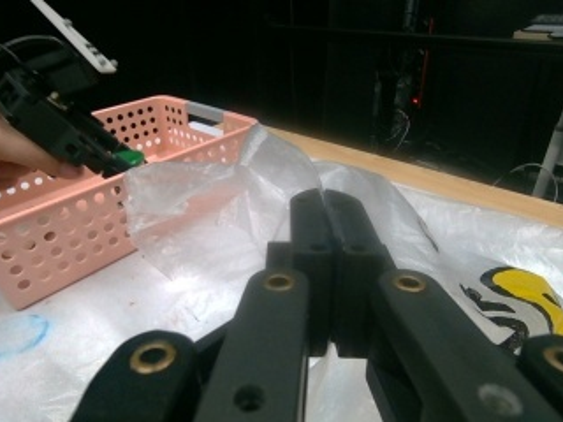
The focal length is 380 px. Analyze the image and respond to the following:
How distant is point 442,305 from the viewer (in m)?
0.07

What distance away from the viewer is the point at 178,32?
1.16 metres

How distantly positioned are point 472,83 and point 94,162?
1.70 meters

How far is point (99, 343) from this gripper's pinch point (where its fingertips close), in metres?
0.23

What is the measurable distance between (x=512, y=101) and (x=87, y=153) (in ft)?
5.36

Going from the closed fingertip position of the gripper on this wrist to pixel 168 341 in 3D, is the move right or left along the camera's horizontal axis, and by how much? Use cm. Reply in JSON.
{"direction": "left", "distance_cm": 3.0}

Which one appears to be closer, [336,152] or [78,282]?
[78,282]

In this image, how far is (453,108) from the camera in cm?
173.9

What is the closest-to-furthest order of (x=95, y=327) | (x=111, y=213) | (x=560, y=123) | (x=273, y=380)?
(x=273, y=380) → (x=95, y=327) → (x=111, y=213) → (x=560, y=123)

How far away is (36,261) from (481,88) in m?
1.75

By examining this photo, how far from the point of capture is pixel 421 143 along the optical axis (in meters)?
1.93

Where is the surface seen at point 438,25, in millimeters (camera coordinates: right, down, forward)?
(718, -846, 1716)

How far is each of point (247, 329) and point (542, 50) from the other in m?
1.04

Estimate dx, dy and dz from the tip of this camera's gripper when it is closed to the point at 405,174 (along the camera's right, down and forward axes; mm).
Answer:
(151, -56, 384)

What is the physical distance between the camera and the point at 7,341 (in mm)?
280

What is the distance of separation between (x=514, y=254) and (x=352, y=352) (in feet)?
0.95

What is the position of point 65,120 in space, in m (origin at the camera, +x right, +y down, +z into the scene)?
(-0.170, -0.071, 0.303)

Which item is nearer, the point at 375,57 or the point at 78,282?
the point at 78,282

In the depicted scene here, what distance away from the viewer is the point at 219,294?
307 millimetres

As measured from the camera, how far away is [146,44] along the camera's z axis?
108.7 centimetres

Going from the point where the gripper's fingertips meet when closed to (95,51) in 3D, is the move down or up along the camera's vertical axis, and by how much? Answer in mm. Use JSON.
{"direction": "up", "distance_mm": 139}

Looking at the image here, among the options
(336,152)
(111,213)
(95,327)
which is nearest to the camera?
(95,327)

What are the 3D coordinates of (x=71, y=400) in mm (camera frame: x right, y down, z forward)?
(-130, 117, 236)

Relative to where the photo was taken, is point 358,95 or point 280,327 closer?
point 280,327

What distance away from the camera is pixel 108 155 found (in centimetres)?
33.3

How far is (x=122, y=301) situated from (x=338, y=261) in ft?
0.90

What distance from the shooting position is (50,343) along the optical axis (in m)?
0.28
